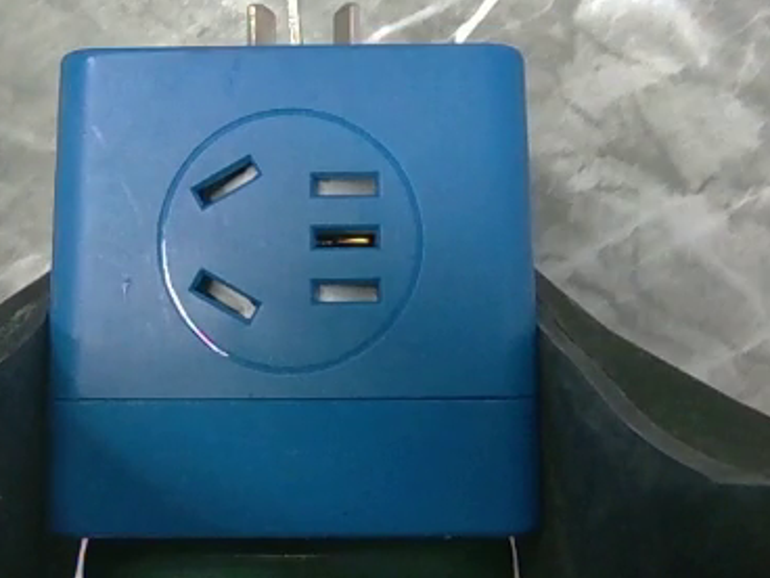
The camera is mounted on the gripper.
depth at the blue cube plug (centimeters): 11
